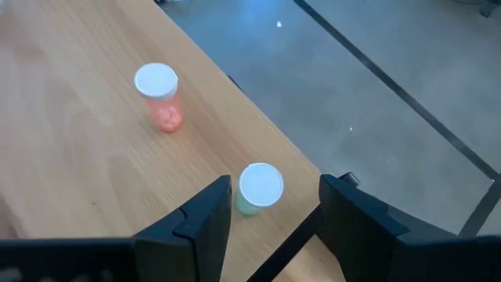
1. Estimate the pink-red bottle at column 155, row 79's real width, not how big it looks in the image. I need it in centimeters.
2.3
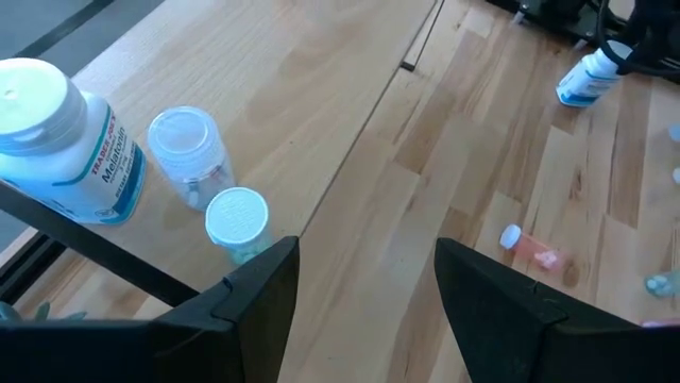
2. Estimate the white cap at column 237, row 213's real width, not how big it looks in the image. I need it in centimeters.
2.6
